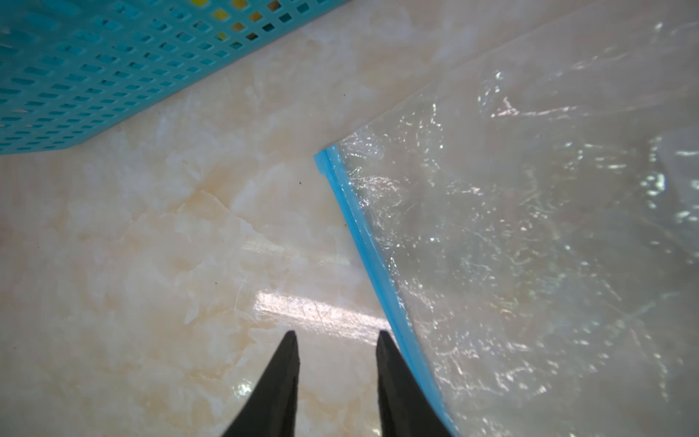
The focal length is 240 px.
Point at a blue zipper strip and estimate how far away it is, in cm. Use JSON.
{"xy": [328, 160], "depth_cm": 14.5}
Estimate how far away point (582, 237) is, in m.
0.115
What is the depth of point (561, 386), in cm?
12.2
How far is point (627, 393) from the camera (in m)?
0.115
